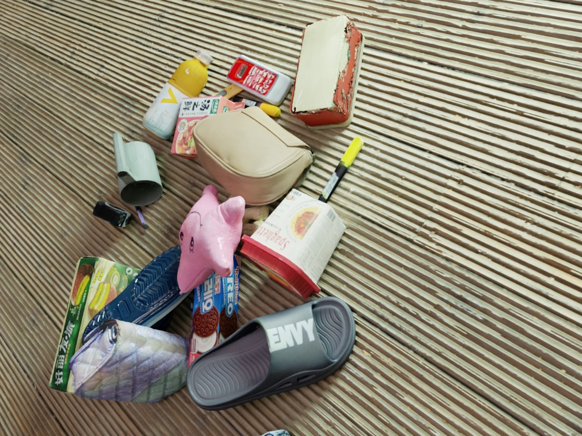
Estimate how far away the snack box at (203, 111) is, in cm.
103.9
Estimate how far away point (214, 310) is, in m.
0.873
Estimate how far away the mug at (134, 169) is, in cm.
108.4
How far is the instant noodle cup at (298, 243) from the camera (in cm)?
82.2
